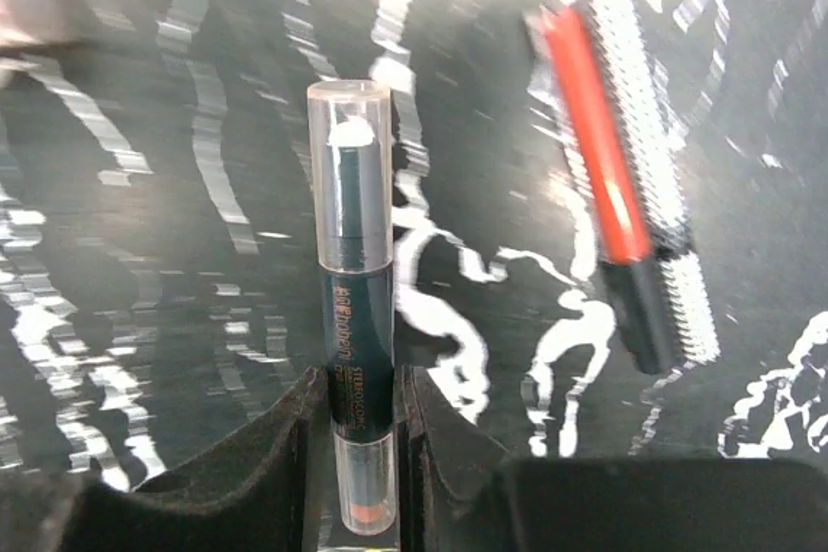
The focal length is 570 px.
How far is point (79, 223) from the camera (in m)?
0.17
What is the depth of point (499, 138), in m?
0.15
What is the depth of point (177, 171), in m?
0.16
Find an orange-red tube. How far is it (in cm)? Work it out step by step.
Pixel: (628, 242)
Endpoints: (561, 9), (632, 261)
Apparent span = √((632 - 561)² + (261 - 9)²) = 262 px
True span ≈ 6.4 cm
Distance = focal length × true span / apparent span = 570 × 6.4 / 262 = 13.9 cm
